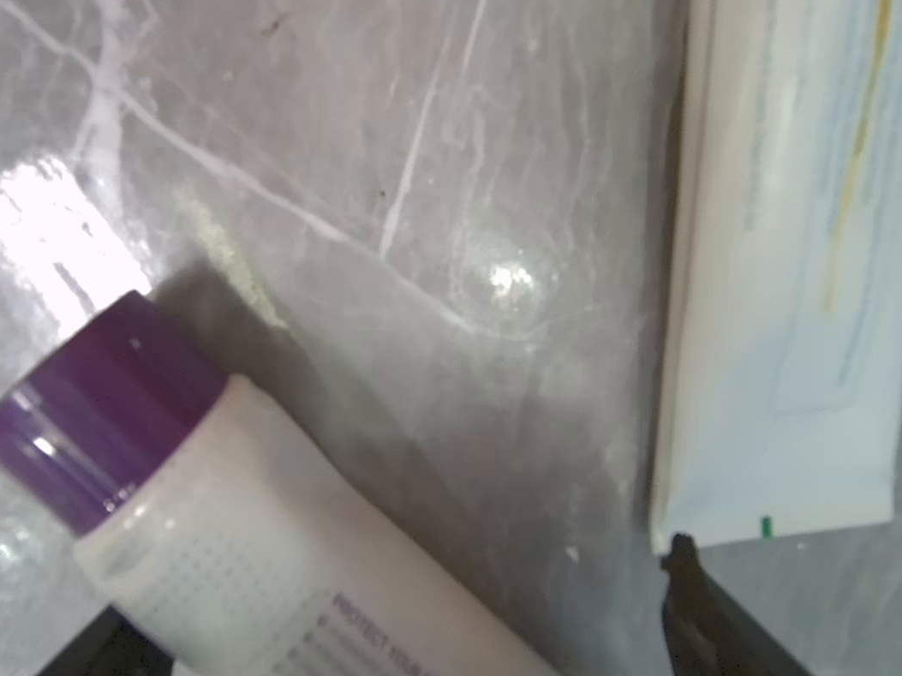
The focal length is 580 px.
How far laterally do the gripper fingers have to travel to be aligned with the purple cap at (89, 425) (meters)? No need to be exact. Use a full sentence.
Relative to the jaws, the side-to-side position of the purple cap at (89, 425) is 0.04 m left.
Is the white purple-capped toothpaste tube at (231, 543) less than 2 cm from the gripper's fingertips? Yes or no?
No.
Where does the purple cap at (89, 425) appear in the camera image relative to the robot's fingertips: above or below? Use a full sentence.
The purple cap at (89, 425) appears above the robot's fingertips in the camera image.
